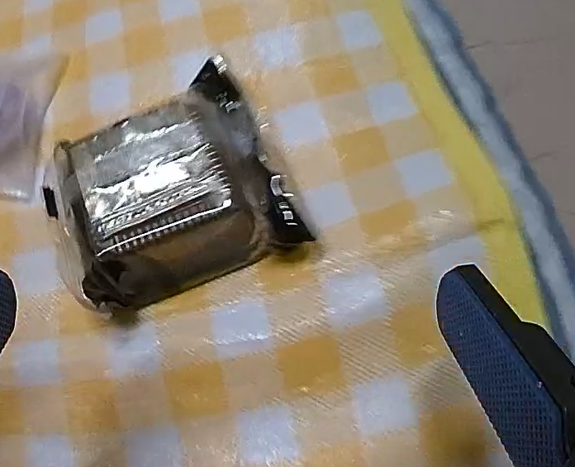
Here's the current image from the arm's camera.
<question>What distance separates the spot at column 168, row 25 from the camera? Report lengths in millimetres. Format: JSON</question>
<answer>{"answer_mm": 221}</answer>
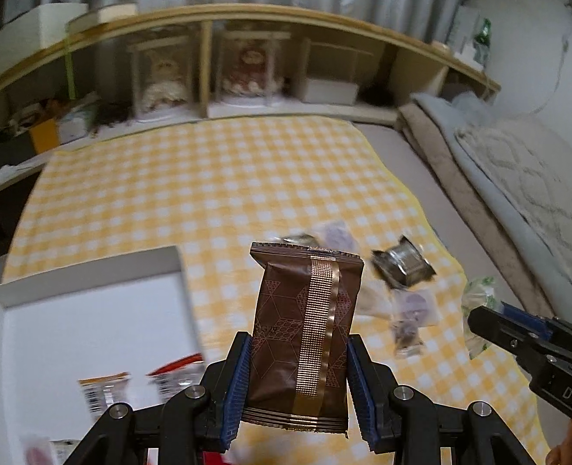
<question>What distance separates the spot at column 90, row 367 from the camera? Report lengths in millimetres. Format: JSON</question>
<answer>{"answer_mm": 219}</answer>
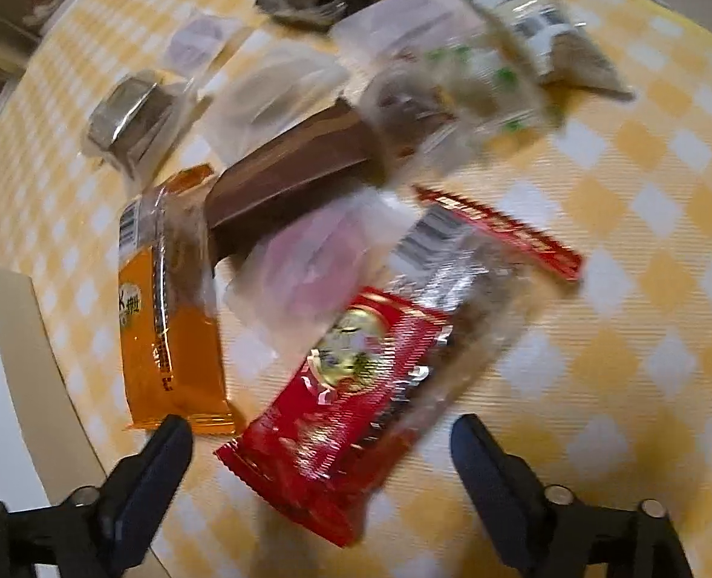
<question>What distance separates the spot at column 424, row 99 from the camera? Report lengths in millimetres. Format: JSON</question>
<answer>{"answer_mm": 132}</answer>
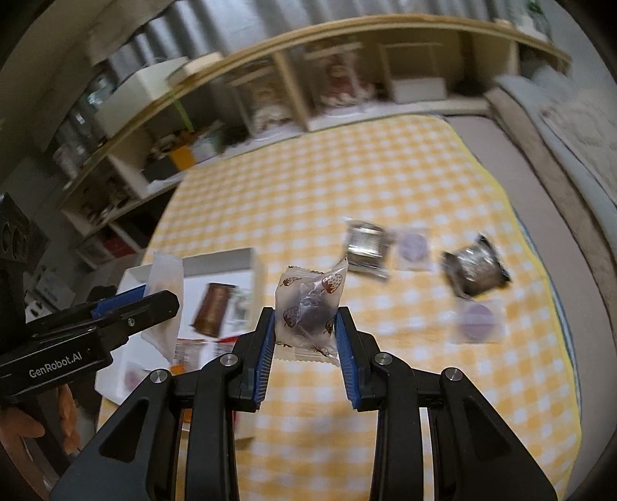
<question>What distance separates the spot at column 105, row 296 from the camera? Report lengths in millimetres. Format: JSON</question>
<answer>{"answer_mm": 557}</answer>
